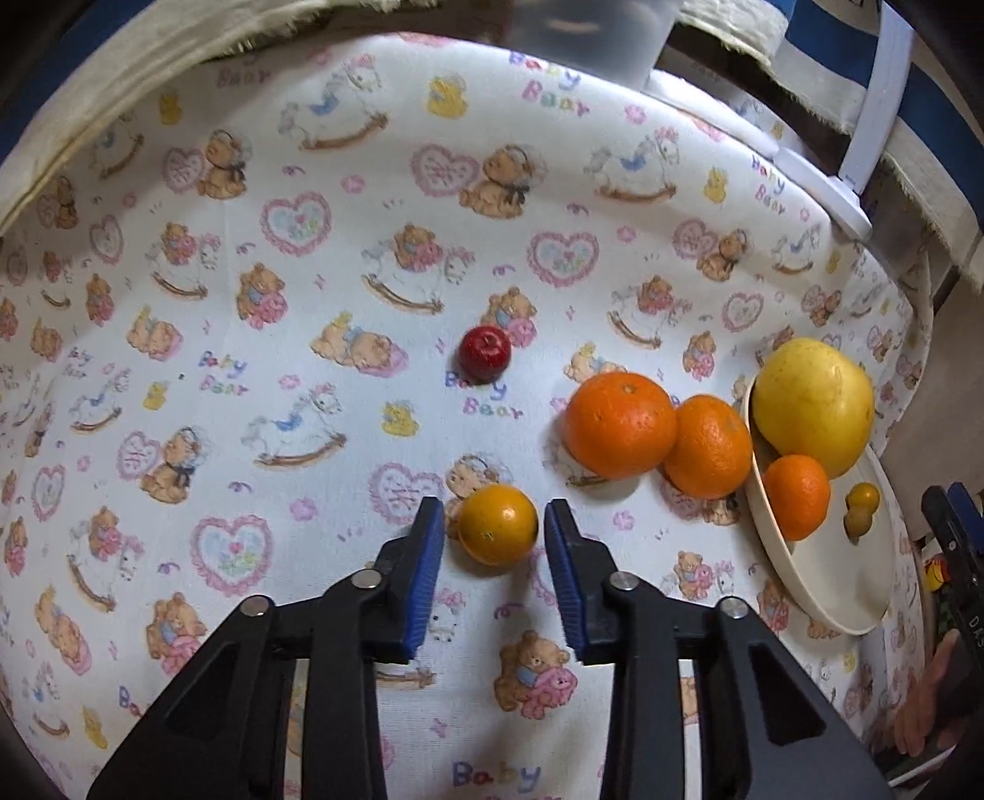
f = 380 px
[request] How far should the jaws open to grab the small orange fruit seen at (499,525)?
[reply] 2.9 cm
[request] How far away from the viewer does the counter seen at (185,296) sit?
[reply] 15.1 cm
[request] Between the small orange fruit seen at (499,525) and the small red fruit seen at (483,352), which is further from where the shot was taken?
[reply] the small red fruit
